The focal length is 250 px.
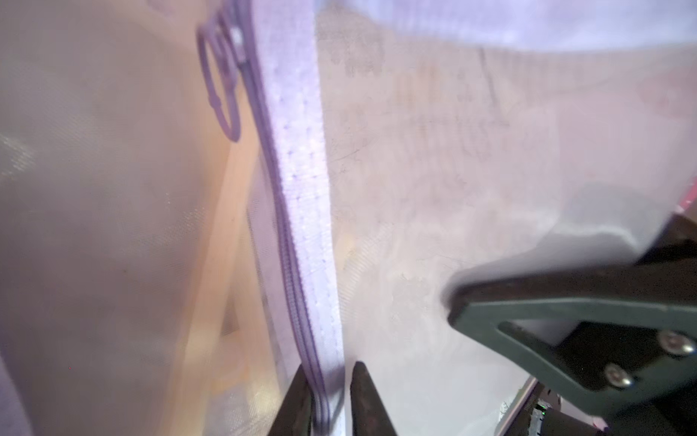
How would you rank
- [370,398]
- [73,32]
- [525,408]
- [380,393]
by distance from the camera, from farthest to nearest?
[525,408], [380,393], [73,32], [370,398]

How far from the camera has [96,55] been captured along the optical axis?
9.8 cm

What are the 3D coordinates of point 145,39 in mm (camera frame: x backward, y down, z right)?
(-108, -73, -89)

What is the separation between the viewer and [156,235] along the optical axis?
10.7 centimetres

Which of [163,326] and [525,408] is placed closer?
[163,326]

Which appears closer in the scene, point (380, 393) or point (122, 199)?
point (122, 199)

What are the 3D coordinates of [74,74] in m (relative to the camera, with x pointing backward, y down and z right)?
(-0.094, -0.052, -0.107)

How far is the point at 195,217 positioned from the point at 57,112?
0.058m

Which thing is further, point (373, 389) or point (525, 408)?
point (525, 408)

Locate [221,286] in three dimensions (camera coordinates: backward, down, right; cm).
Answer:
(-12.1, 3.2, -6.4)

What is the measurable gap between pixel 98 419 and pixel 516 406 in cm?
41.0

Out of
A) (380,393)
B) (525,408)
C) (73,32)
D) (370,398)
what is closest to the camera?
(370,398)

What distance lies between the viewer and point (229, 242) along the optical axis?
125 mm

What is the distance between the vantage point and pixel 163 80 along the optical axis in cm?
11.1

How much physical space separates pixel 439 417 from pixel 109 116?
303 mm

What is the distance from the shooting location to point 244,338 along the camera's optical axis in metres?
0.127

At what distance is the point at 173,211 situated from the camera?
111 mm

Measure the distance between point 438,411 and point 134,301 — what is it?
0.249 metres

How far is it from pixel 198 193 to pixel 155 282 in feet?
0.135

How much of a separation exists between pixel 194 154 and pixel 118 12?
0.059 metres

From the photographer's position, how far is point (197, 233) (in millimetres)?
116

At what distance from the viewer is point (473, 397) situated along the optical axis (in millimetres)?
261

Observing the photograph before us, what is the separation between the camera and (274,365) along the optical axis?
0.445 ft
